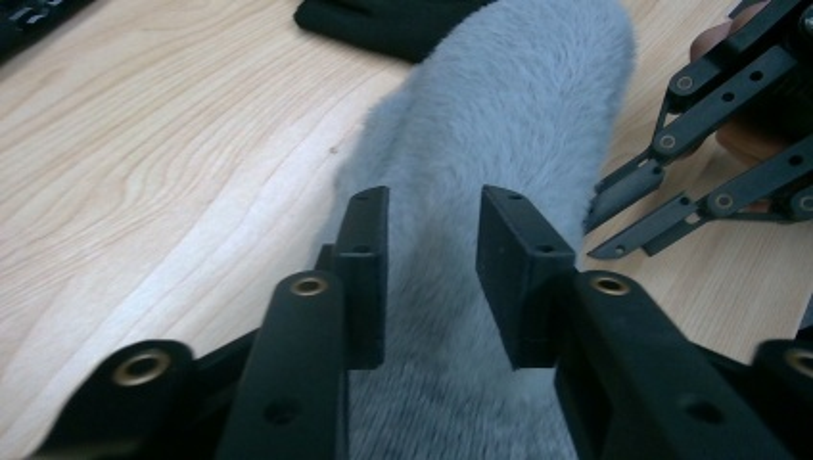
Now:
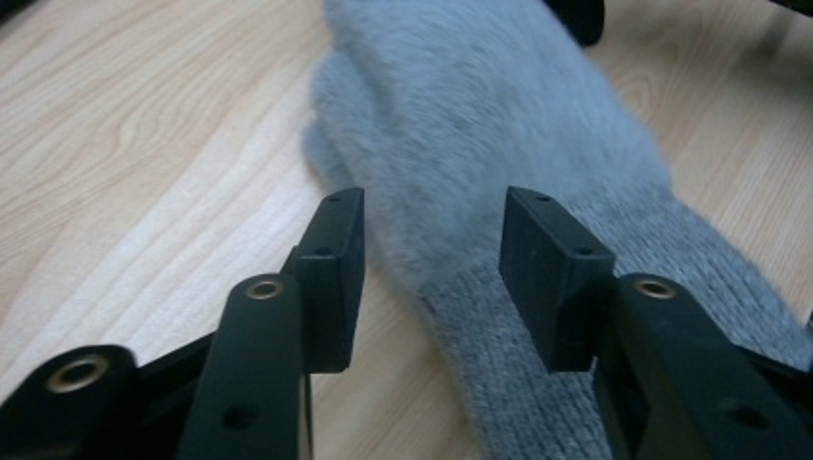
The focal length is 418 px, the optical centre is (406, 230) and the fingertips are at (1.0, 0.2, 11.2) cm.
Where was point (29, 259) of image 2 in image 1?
[28, 318]
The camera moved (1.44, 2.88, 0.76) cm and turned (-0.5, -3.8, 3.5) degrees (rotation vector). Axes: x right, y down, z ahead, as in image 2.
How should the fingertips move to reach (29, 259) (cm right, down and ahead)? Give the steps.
Match in image 1: (28, 318)
Lens distortion: small
Without the rotation = (28, 318) rotated by (0.5, 3.8, -3.5) degrees = (82, 330)
Shift in y = 330 - 259 = 71 px
Pixels from centre = 330 - 230 = 100 px
Depth = (focal length * move down - pixels from centre * move ahead) / shift = (418 * 2.88 - 100 * 0.76) / 71 = (1203.84 - 76) / 71 = 1127.84 / 71 = 15.9 cm
Right of the camera: about -14.5 cm
Down from the camera: about 1.1 cm
Offset = (right, down, depth) - fingertips = (-14.5, 1.1, 15.9) - (1.0, 0.2, 11.2) = (-15.5, 0.9, 4.7) cm
Between the fingers? no
